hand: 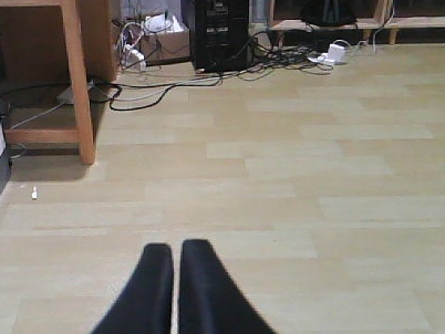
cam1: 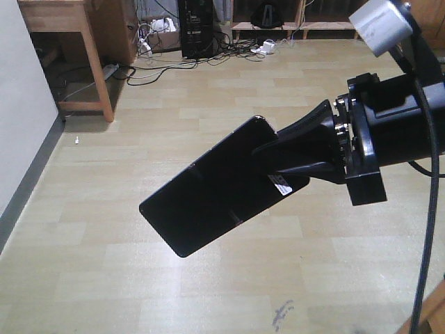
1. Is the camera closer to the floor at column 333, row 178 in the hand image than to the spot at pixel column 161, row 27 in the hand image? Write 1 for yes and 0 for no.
1
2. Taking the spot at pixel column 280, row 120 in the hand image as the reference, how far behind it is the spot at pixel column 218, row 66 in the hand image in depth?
0.41 m.
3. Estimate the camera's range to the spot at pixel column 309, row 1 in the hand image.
2.92 m.
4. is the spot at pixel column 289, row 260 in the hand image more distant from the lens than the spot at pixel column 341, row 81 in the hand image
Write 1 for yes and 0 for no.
0
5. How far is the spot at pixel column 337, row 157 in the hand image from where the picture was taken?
1.94 m.
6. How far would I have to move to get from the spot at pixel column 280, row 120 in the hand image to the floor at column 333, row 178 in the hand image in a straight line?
0.44 m.
